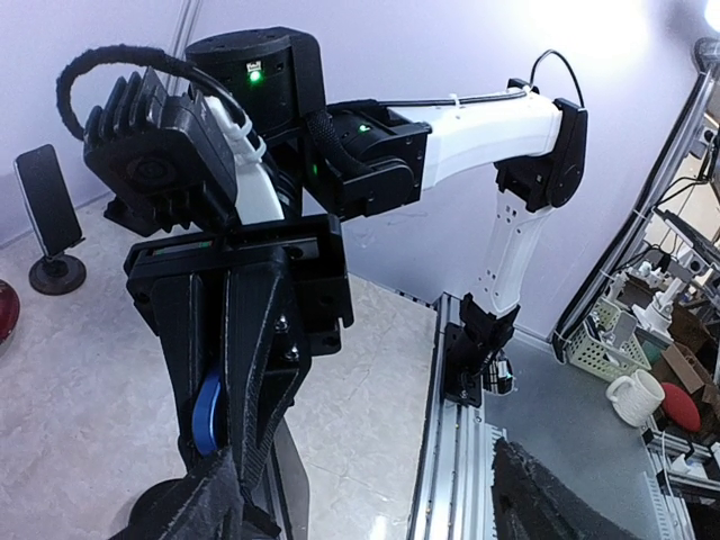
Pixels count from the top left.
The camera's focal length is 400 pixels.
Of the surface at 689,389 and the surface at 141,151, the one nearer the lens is the surface at 141,151.
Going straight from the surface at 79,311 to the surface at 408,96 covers 0.65 meters.
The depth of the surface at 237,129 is 0.12 meters.
